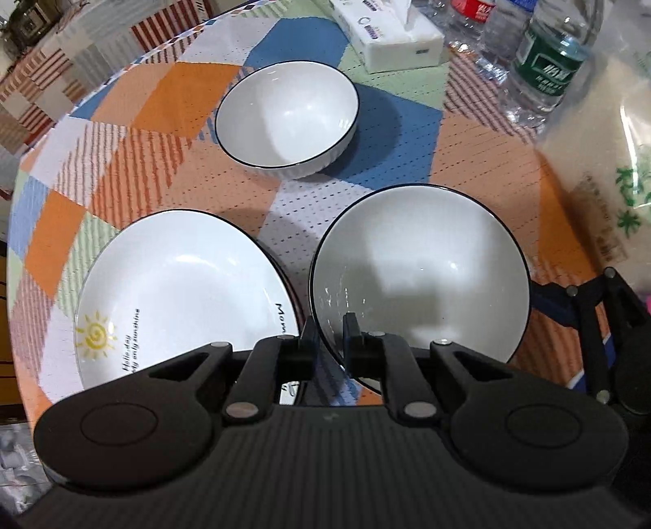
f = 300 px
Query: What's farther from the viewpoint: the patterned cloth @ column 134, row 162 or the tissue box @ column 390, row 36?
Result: The patterned cloth is deeper.
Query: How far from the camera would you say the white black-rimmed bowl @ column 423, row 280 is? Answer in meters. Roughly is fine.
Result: The white black-rimmed bowl @ column 423, row 280 sits about 0.20 m away.
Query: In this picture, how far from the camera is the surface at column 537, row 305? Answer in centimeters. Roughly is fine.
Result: Estimated at 14 cm.
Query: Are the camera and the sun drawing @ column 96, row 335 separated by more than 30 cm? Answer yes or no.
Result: no
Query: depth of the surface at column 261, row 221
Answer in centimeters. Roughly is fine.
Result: That's 26 cm.
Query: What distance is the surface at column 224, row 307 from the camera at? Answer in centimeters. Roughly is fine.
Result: About 21 cm from the camera.
